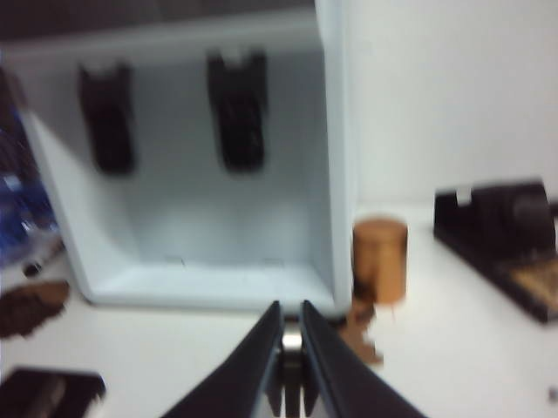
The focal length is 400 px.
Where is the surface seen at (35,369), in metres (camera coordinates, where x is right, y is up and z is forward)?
(-0.173, -0.113, 0.277)

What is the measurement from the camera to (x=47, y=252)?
0.48 metres

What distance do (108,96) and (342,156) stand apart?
170 millimetres

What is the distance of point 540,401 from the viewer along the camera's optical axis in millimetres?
248

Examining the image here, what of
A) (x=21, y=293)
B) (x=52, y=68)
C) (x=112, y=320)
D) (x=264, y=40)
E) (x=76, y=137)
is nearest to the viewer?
(x=264, y=40)

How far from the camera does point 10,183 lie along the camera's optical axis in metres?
0.50

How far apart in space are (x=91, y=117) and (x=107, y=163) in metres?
0.03

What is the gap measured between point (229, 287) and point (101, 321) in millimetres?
118

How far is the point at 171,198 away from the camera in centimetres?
35.6

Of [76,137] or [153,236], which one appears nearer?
[76,137]

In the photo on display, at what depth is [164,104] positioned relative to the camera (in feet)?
0.99

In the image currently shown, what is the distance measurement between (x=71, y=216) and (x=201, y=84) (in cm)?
15.9

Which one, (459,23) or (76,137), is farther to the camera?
(459,23)

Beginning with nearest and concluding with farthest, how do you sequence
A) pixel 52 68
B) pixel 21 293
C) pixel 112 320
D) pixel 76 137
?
pixel 52 68, pixel 76 137, pixel 112 320, pixel 21 293

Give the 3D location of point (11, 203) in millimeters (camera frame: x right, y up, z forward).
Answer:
(-322, 5, 471)

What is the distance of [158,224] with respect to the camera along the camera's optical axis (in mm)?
374

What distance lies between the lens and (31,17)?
0.25 metres

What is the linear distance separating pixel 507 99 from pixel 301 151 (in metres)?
0.31

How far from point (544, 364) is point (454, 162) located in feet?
0.95

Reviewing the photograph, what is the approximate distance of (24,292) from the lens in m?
0.41

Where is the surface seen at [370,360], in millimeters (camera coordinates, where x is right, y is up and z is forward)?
(62, -110, 288)

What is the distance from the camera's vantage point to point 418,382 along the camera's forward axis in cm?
26.8

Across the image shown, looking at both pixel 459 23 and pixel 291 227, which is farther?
pixel 459 23
